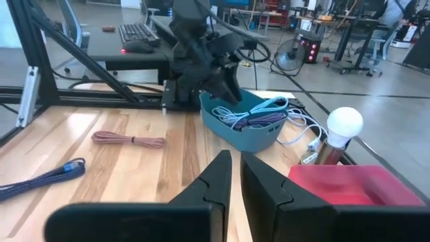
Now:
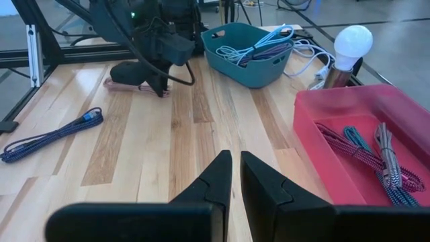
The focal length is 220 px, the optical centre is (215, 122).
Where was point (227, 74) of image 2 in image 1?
[221, 136]
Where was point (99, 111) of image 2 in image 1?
[83, 162]
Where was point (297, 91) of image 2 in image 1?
[290, 161]
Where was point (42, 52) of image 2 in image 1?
[38, 92]
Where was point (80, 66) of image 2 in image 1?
[73, 109]
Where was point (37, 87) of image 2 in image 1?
[22, 127]
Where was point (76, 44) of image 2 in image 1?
[74, 87]
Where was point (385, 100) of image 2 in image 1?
[378, 182]
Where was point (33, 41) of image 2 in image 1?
[31, 82]
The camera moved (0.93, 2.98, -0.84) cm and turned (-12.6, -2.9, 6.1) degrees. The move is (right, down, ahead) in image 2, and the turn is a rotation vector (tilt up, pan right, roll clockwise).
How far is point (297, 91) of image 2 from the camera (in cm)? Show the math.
In image 1: (290, 161)
Lens distortion: small
With the camera's turn undone = (290, 161) rotated by (12.6, 2.9, -6.1) degrees = (303, 104)
Parallax in y = 104 - 91 = 13 px
Pixels from centre = 104 - 122 = -18 px
Depth = (focal length * move down - pixels from centre * move ahead) / parallax = (220 * 2.98 - (-18) * (-0.84)) / 13 = (655.6 - 15.12) / 13 = 640.48 / 13 = 49.3 cm
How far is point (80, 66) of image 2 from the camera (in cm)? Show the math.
In image 1: (73, 109)
Lens distortion: small
With the camera's turn undone = (73, 109) rotated by (12.6, 2.9, -6.1) degrees = (81, 75)
Parallax in y = 75 - 66 = 9 px, too small to triangulate
Depth by eye ≈ 59.9 cm
